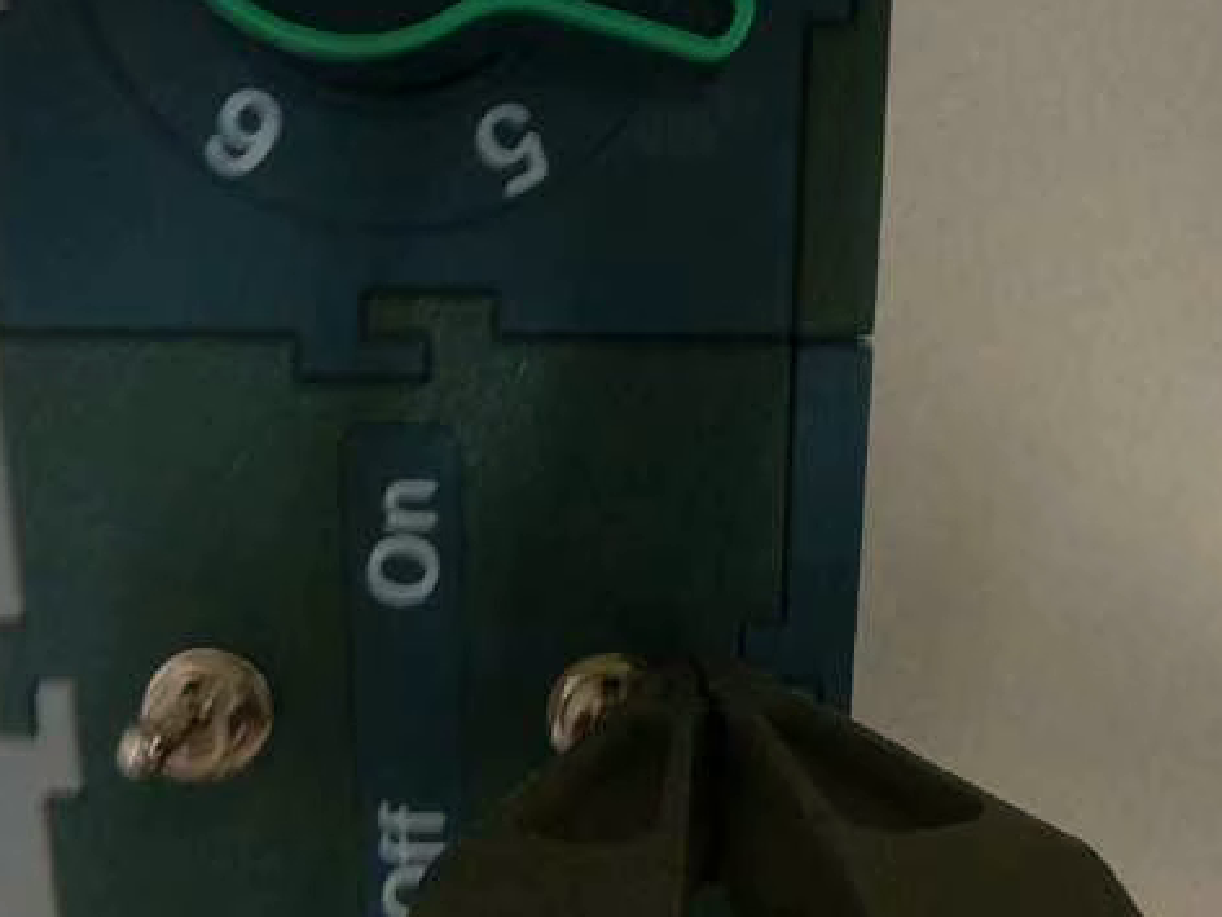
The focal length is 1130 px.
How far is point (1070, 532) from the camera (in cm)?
24.0
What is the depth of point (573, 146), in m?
0.134
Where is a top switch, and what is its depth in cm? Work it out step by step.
Location: (195, 718)
Endpoints: (174, 781), (235, 653)
Span in the image = √((235 - 174)² + (781 - 653)²) = 142 px
Actual span ≈ 1.9 cm
Depth = focal length · actual span / span in the image = 1130 · 1.9 / 142 = 15.1 cm
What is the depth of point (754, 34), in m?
0.131
